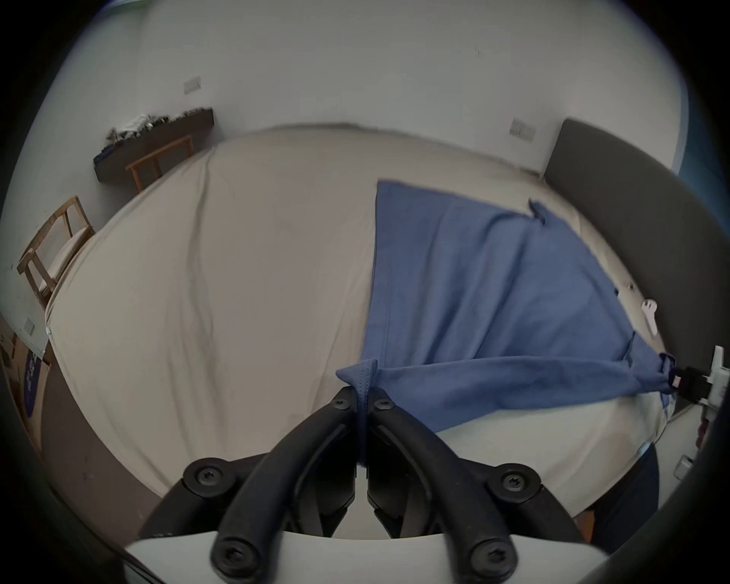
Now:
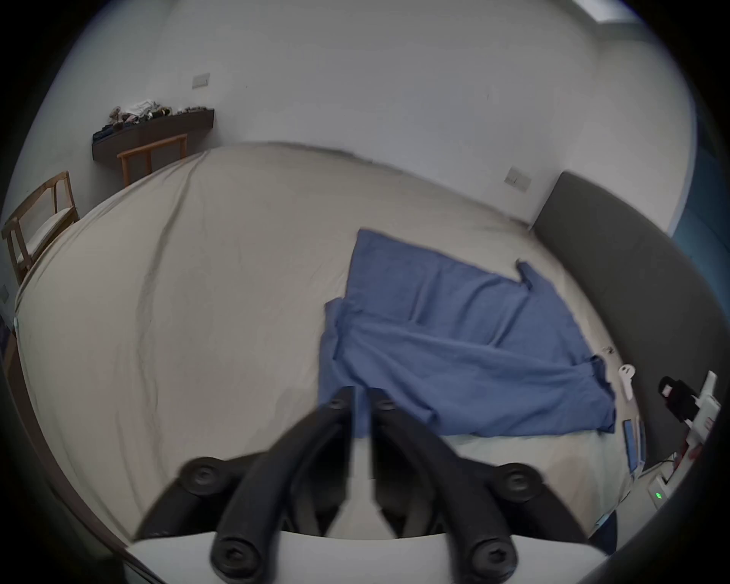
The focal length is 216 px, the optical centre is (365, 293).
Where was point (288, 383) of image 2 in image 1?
[337, 294]
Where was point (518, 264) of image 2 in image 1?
[530, 203]
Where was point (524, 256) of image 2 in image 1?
[536, 197]
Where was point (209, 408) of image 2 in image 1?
[266, 325]
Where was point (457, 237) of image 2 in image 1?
[469, 183]
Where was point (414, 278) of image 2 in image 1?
[433, 214]
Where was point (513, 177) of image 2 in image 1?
[517, 128]
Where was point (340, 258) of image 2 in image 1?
[365, 204]
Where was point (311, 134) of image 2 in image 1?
[313, 113]
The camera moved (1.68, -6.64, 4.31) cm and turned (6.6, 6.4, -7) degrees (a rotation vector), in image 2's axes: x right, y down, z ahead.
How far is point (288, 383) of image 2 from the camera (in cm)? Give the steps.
Match in image 1: (337, 294)
Lens distortion: too large to triangulate
Depth by eye ≈ 19.6 cm
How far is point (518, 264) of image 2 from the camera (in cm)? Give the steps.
Match in image 1: (530, 203)
Lens distortion: too large to triangulate
Depth by eye ≈ 55.5 cm
